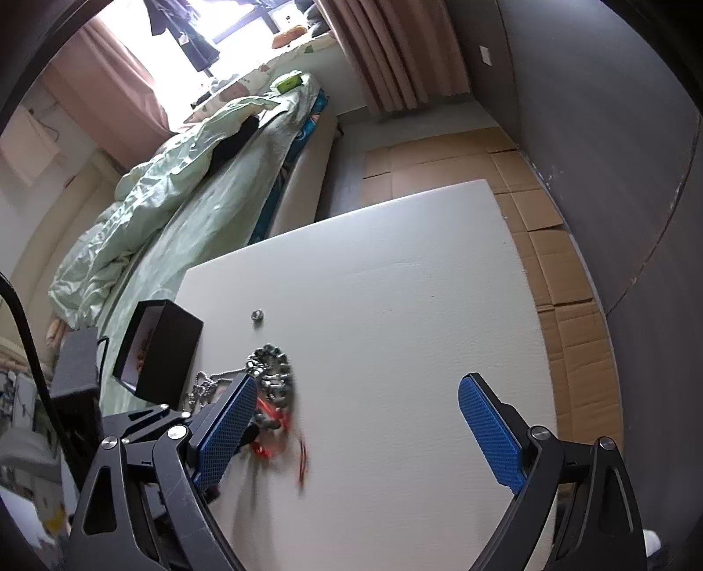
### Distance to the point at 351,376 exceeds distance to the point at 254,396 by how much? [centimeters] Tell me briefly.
It's 8.1 centimeters farther away.

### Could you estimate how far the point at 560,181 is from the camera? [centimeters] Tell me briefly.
It's about 55.5 centimeters away.

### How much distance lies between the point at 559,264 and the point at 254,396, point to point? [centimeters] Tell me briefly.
It's about 74.4 centimeters.

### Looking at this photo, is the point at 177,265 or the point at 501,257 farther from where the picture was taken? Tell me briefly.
I think the point at 177,265.

